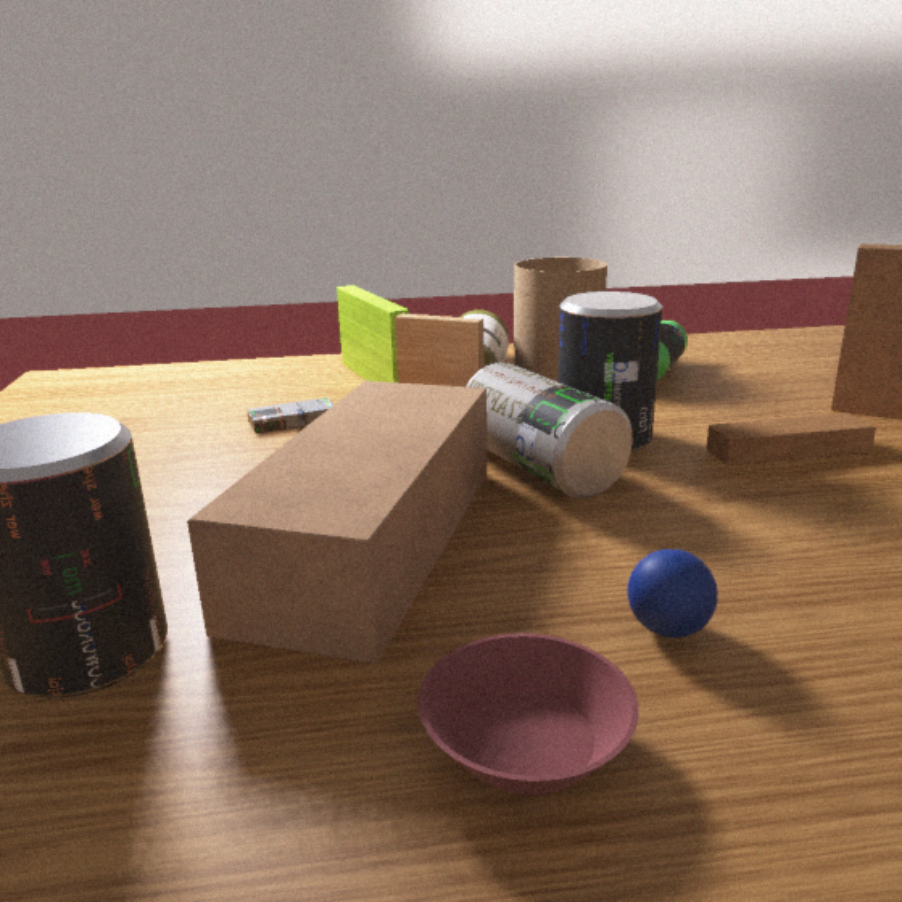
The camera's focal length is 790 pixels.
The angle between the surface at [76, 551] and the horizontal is 90°.
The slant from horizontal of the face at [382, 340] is 90°.
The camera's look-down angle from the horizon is 22°.
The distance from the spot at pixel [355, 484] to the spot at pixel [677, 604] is 164 mm.
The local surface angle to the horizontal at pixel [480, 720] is 0°.
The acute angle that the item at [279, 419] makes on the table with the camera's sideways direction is 23°.
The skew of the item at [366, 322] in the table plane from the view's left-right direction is 63°.
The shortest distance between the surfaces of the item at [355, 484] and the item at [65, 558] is 18 mm.
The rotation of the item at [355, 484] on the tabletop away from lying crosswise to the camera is 74°.
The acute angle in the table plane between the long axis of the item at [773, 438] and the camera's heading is 81°.
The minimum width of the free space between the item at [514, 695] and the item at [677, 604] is 43 mm.
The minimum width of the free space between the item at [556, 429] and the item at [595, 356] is 6 mm.
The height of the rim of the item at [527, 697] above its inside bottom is 19 mm.
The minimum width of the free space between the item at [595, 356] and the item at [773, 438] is 40 mm.
